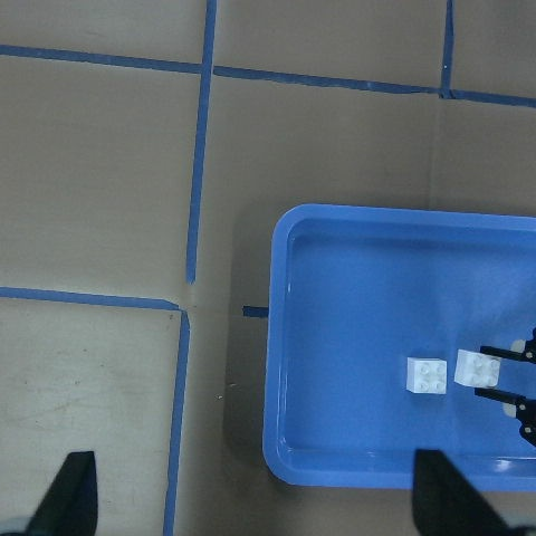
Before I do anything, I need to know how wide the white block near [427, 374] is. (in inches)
1.5 inches
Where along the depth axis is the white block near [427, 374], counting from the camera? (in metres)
0.508 metres
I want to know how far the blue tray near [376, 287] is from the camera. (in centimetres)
53.0 centimetres
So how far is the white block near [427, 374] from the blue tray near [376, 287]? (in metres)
0.097 metres
